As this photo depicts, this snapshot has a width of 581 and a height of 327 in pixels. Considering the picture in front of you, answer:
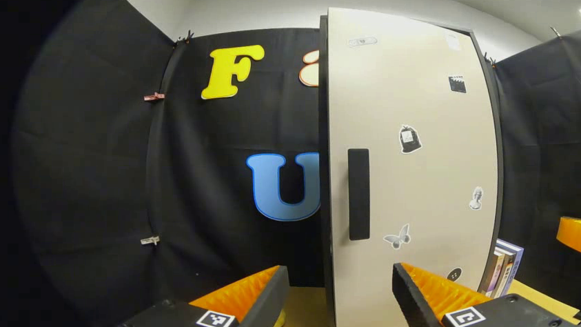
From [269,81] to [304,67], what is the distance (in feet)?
0.57

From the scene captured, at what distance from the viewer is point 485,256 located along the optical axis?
0.28 m

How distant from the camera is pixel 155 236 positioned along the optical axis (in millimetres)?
828

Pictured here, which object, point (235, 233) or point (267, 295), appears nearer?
point (267, 295)

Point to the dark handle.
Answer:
(359, 194)

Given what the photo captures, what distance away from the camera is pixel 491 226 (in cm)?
27.8

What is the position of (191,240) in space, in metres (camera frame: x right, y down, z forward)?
(-0.470, 0.389, 0.889)

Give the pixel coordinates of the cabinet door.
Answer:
[411,181]

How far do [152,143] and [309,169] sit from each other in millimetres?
729

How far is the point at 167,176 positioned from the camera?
897 mm

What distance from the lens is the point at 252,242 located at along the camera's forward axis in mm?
873

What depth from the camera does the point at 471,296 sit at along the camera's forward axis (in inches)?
2.59

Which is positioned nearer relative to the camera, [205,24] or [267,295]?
[267,295]

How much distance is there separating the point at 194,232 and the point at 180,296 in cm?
44.6

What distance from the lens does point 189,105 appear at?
920 millimetres

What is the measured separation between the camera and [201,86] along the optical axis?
0.93 meters

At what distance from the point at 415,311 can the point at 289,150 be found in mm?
815

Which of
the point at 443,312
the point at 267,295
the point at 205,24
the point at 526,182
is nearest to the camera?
the point at 443,312

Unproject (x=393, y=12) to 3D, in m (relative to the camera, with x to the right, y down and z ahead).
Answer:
(0.476, -0.906, 0.801)
